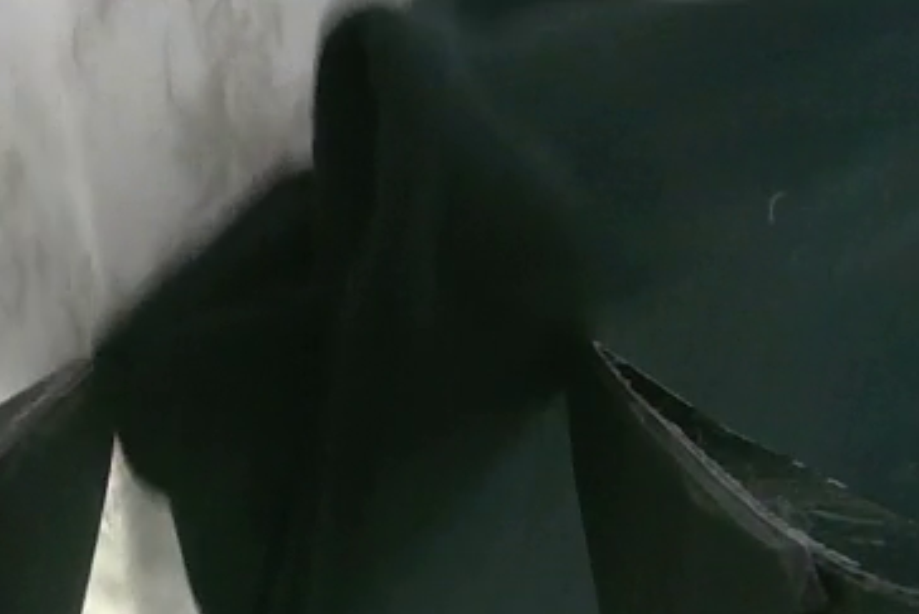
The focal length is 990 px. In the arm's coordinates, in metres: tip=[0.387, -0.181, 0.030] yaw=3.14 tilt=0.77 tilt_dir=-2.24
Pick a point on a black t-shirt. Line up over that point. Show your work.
Black t-shirt: at (410, 276)
Where the gripper would land: (308, 358)
Error right in the picture ≈ 0.017 m
Error up in the picture ≈ 0.012 m
Picture right, in the arm's axes = (cos(yaw), sin(yaw)) = (cos(3.14), sin(3.14)) = (-1.000, 0.002)
Picture up, in the arm's axes = (-sin(yaw), cos(yaw)) = (-0.002, -1.000)
Move = error right * picture right + error up * picture up = 0.017 * (-1.000, 0.002) + 0.012 * (-0.002, -1.000) = (-0.017, -0.012) m
Goal = tip + move = (0.387, -0.181) + (-0.017, -0.012) = (0.370, -0.193) m
Distance to move = sqrt((-0.017)^2 + (-0.012)^2) = 0.021 m
Lined up before the move (within 0.02 m)? 0.021 >= 0.02, so no
